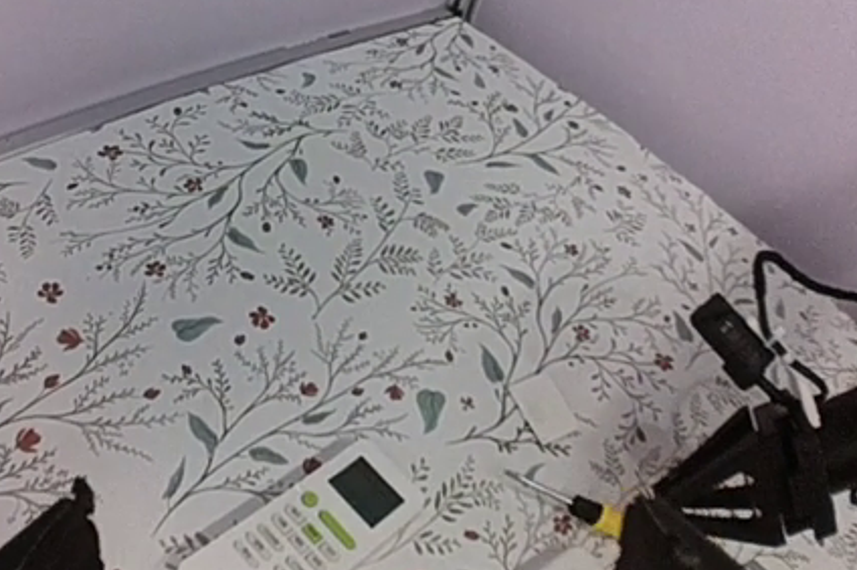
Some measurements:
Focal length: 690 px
In the end effector frame, the vertical misalignment between the approach axis and the face-up remote is 22 cm down.
For the fingers to line up with the face-up remote, the hand should shift 3 cm to the left.
In this image, the depth of the face-up remote is roughly 33 cm.
